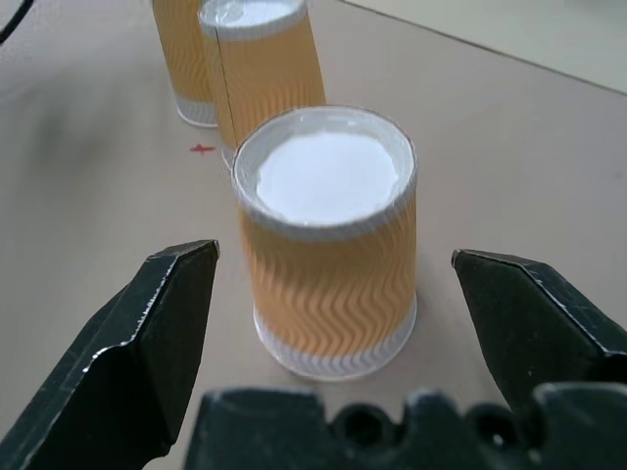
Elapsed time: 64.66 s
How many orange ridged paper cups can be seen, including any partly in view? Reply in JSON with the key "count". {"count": 3}
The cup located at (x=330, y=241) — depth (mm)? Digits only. 113
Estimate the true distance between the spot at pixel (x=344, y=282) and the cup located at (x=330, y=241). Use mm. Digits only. 18
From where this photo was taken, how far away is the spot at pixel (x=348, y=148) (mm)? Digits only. 132
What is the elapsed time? The elapsed time is 64.66 s.
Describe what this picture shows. Orange ridged paper cups with white rims stand upside down on a plain grey-beige surface, with the nearest one between the two dark jaws of a gripper.
